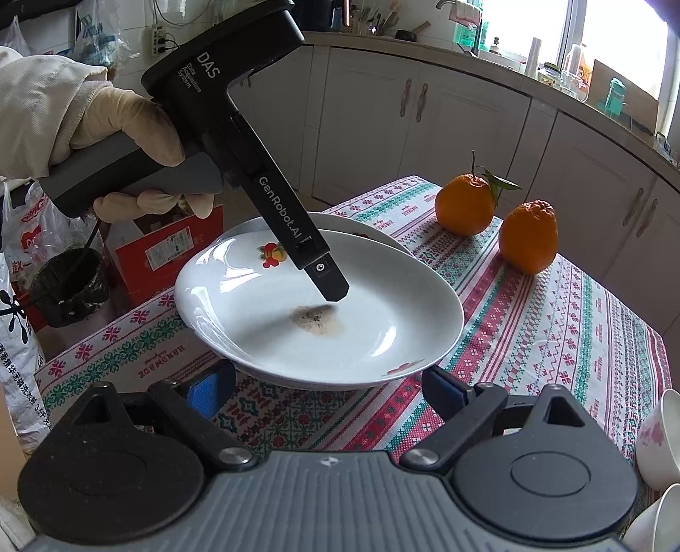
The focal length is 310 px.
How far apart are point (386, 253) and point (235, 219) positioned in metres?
1.298

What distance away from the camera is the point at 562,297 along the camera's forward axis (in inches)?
13.03

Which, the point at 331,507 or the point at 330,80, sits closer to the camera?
the point at 331,507

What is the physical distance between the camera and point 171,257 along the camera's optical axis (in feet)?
2.424

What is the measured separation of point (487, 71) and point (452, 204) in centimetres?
70.8

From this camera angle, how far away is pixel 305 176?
4.470ft

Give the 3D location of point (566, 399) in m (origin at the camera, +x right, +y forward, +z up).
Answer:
(0.070, 0.071, -0.032)

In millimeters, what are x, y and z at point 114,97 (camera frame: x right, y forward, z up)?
(-125, 127, 113)

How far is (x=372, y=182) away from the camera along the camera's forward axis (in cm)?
118.1

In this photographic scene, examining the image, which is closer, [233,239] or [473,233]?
[233,239]

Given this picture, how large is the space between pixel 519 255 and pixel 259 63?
0.342 m

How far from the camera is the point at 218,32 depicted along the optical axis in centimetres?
10.8

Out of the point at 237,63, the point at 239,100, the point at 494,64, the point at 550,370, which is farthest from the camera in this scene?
the point at 239,100

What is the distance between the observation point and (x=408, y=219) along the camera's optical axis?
40.2 centimetres

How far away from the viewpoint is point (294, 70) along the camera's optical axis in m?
1.083

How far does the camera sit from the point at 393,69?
2.856 ft

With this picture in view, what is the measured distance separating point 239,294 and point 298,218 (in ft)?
0.198

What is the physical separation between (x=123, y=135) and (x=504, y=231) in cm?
39.5

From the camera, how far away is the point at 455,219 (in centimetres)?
37.1

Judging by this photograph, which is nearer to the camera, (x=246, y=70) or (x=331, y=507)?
(x=331, y=507)

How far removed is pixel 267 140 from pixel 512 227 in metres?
1.336

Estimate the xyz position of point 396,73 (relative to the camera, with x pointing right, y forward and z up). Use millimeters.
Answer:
(228, 875, 743)

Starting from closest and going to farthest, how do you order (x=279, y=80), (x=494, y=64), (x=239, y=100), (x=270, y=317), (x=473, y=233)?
1. (x=270, y=317)
2. (x=473, y=233)
3. (x=494, y=64)
4. (x=279, y=80)
5. (x=239, y=100)
